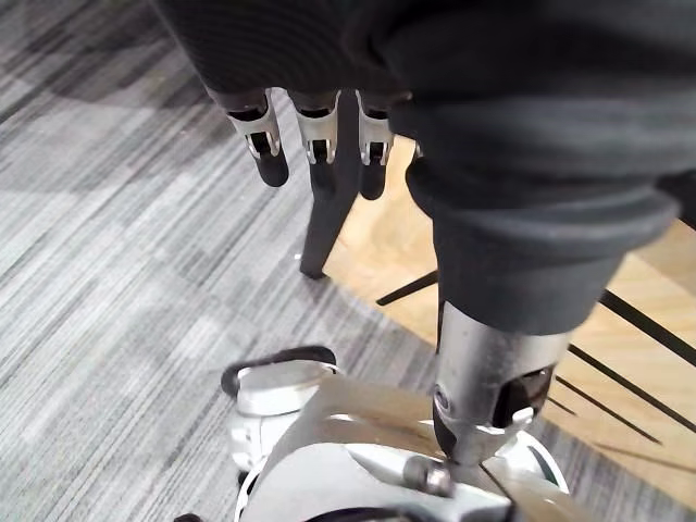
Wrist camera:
Operator: How far is the point at (576, 475) to the point at (285, 211) (millimetres)? Number only.
Robot: 793
Operator: What is the depth value of the point at (551, 361) (millimetres)? Number only.
Robot: 82
Operator: How distant is the point at (551, 361) from the point at (566, 319) (millimetres)? Number only.
Robot: 16
Operator: Tell me how far it is between the point at (52, 484) and the point at (552, 342). I need it in millimetres. Number only.
Robot: 719
Operator: The point at (552, 342) or the point at (285, 211): which one is farther away from the camera?
Robot: point at (285, 211)
Operator: How much distance separates the camera from the point at (52, 484) (millimetres)? Number only.
Robot: 488
Operator: i need the depth for the point at (351, 294)
I need it in millimetres. Number only.
Robot: 654
